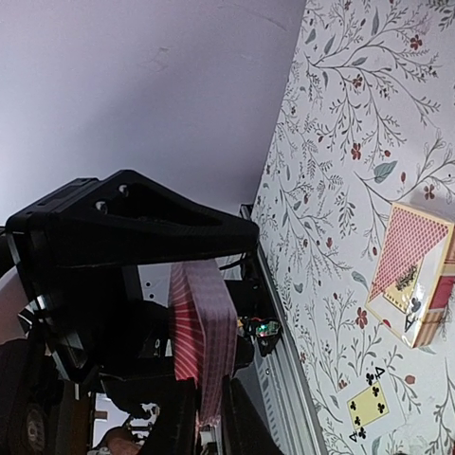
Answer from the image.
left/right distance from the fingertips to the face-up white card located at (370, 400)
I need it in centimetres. 14.9 centimetres to the right.
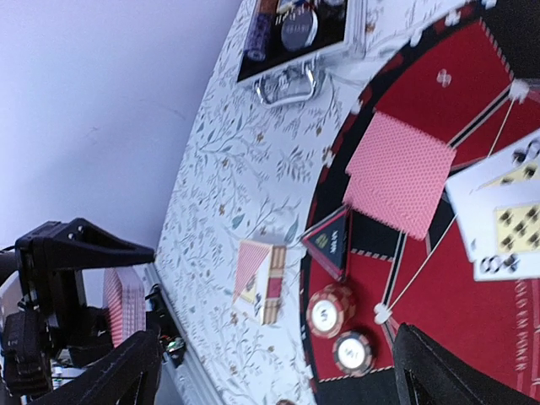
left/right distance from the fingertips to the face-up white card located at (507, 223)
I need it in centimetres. 15.5 centimetres to the right.
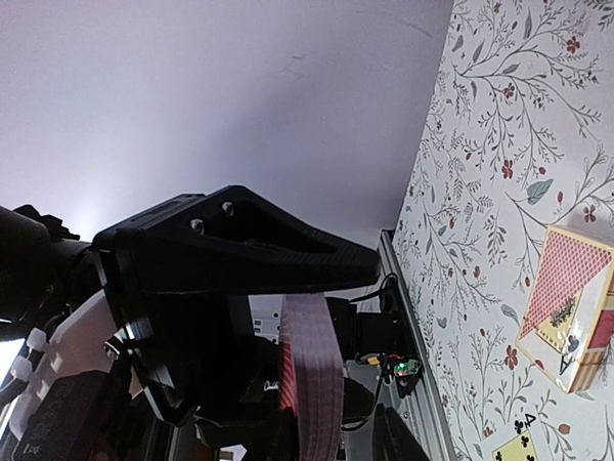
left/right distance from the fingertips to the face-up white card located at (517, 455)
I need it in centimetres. 14.6 centimetres to the right.
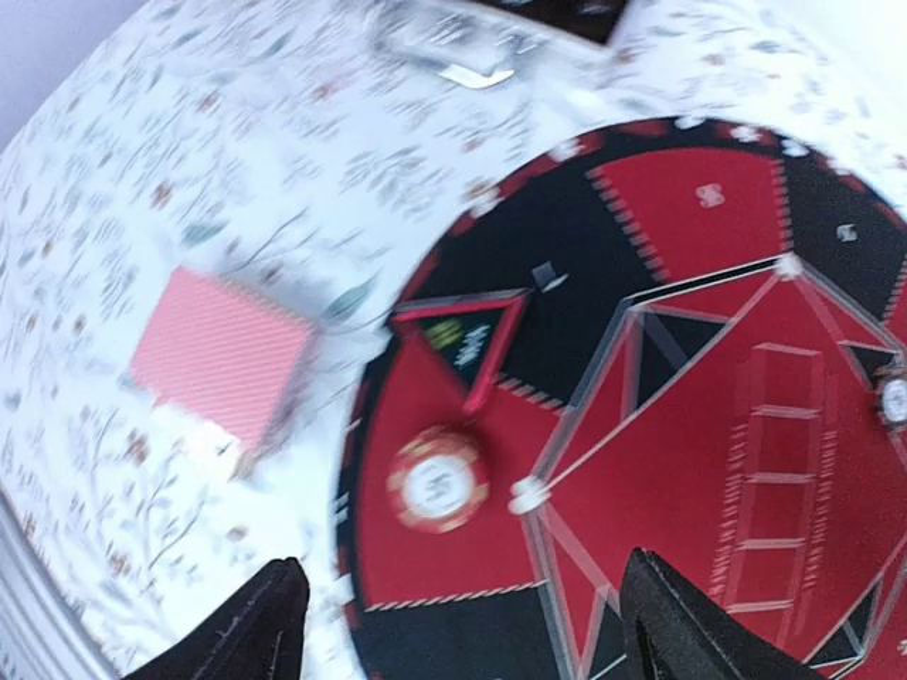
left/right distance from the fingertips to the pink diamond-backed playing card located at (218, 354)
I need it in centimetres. 11.3 centimetres to the left.
